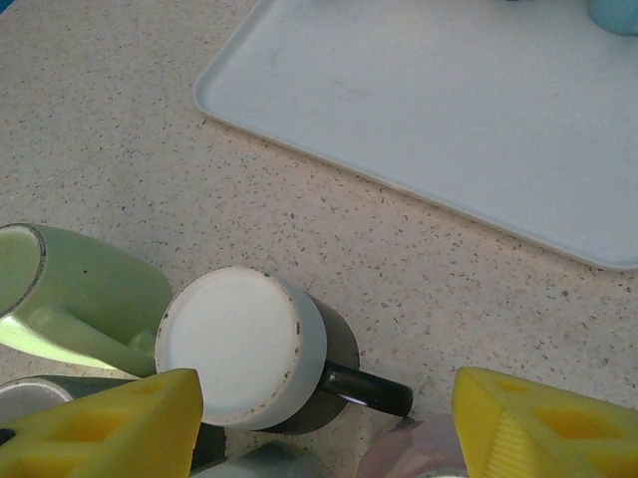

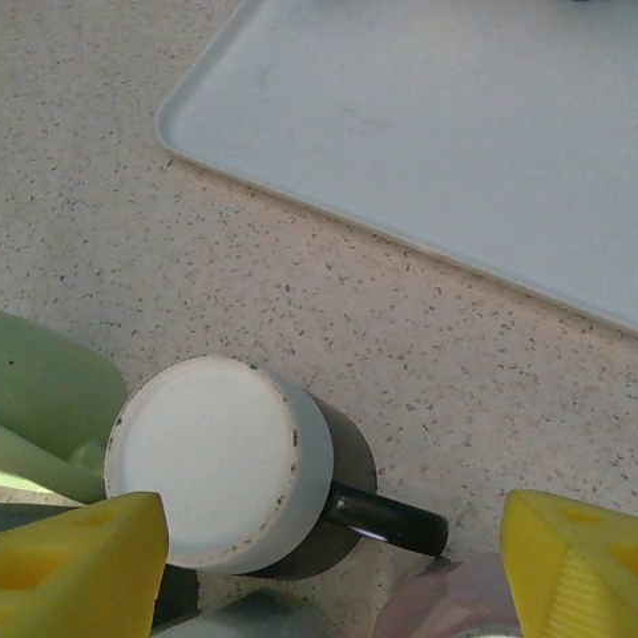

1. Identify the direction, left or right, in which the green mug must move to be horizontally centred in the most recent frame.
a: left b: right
b: right
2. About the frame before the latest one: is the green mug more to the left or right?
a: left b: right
a: left
